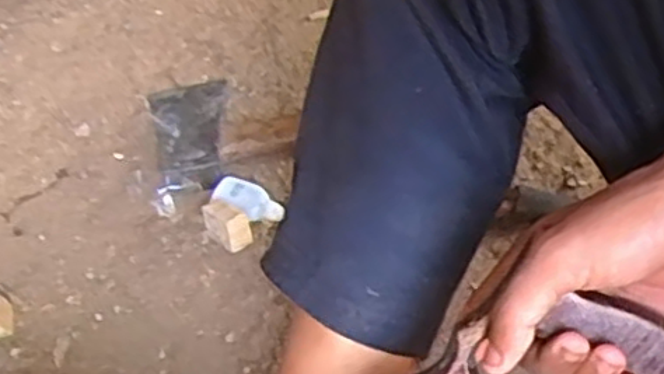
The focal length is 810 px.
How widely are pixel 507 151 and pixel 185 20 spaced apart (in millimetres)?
471

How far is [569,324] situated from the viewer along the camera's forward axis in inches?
13.39

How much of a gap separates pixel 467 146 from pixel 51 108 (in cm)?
46.5

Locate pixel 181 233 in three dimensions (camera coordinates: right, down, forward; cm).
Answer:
(-12.9, 4.0, 69.8)

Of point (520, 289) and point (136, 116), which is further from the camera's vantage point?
point (136, 116)

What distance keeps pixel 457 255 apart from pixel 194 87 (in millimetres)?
408

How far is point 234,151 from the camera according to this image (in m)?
0.716

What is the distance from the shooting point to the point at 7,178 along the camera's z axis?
722mm

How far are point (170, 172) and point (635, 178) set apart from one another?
1.486 ft

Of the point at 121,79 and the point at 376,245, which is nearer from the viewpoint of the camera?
the point at 376,245

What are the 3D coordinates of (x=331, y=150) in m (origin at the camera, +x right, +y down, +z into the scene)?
(0.000, -0.020, 0.451)

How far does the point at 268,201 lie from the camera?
69.1 centimetres

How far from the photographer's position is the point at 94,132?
0.747 metres

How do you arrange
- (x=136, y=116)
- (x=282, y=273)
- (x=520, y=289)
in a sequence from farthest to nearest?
(x=136, y=116) → (x=282, y=273) → (x=520, y=289)

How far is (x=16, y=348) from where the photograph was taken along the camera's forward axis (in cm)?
64.8

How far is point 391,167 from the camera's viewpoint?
422mm

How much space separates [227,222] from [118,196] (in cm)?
12.2

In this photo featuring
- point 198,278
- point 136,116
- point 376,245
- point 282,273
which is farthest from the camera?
point 136,116

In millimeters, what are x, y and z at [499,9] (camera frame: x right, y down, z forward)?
(83, -88, 402)

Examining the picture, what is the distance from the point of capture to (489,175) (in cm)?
43.4

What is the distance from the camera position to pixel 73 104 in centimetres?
75.3

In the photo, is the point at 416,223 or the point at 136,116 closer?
the point at 416,223

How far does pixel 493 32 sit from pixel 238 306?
1.105ft
